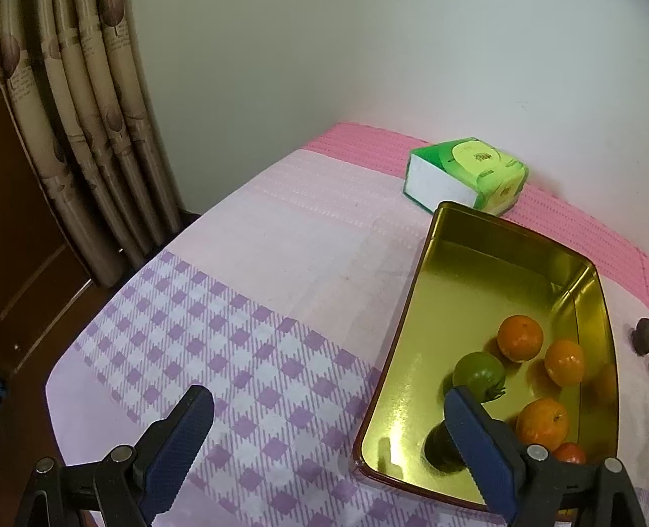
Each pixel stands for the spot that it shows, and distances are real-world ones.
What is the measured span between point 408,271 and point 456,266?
49 mm

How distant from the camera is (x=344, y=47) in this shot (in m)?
0.434

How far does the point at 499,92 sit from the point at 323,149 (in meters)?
0.284

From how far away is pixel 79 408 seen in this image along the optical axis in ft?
0.575

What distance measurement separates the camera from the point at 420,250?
0.952 feet

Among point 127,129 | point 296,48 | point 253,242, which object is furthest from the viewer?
point 127,129

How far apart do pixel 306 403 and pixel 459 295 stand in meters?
0.157

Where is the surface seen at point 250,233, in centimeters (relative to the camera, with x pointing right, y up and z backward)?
(-7.5, 3.2, -30.9)

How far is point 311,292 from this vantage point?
25.4 cm

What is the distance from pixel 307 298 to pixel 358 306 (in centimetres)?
4.1

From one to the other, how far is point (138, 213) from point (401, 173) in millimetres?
908

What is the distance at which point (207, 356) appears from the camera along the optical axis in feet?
0.702

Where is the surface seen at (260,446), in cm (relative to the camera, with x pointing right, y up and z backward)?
(-4.1, -11.4, -16.7)

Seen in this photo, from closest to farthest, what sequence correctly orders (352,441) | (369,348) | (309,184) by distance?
(352,441), (369,348), (309,184)

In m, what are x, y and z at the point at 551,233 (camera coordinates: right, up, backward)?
(0.294, 0.050, -0.324)

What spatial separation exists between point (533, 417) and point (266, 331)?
7.95 inches

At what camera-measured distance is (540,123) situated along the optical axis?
0.342 metres

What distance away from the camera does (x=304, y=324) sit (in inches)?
9.12

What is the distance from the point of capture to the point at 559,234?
323mm

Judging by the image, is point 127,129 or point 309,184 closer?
point 309,184

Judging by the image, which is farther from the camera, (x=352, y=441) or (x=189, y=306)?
(x=189, y=306)

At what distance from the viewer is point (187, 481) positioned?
14.7 centimetres
